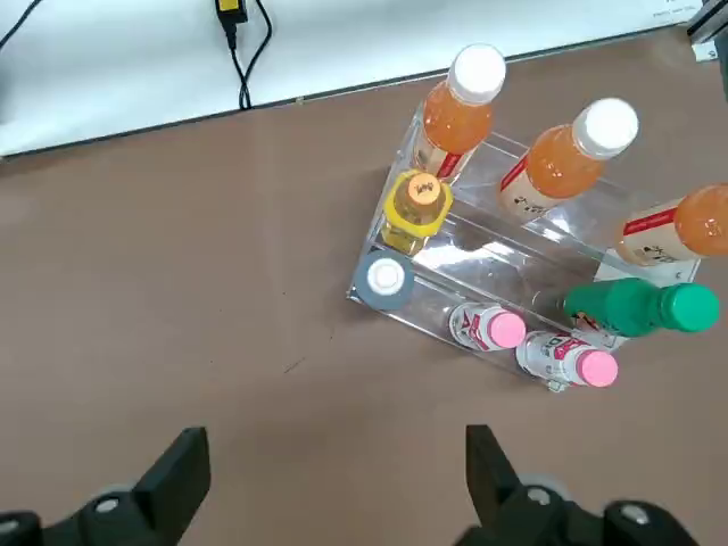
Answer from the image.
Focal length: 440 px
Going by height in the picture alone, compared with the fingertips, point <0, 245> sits higher.
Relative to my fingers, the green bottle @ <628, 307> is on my right.
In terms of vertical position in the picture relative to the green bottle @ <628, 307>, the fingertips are further down.
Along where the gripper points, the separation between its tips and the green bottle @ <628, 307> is 30.1 cm.
